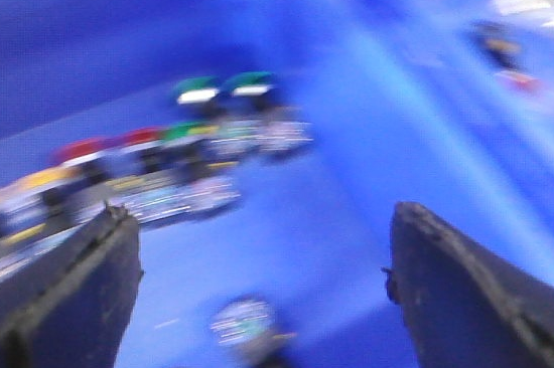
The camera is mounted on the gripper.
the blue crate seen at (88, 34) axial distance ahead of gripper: 26.4 cm
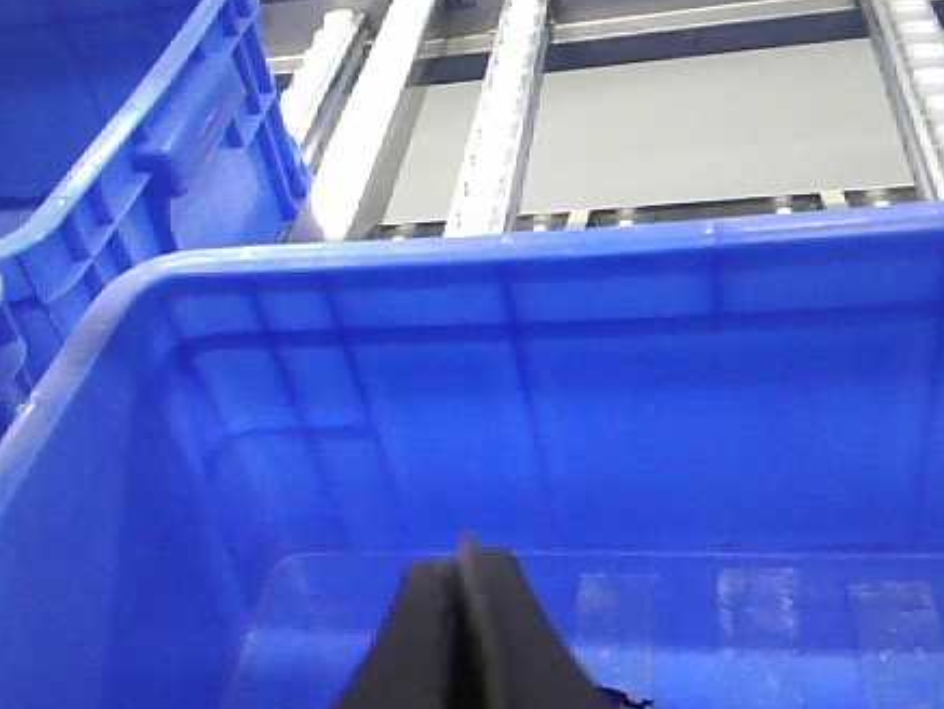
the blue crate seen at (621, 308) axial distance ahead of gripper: 23.8 cm
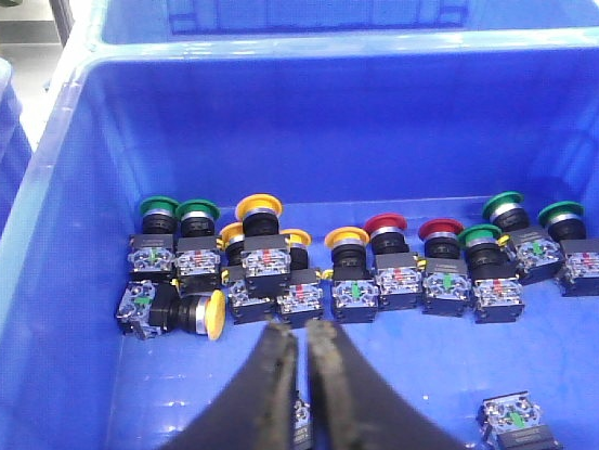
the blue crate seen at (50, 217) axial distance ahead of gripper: 18.9 cm
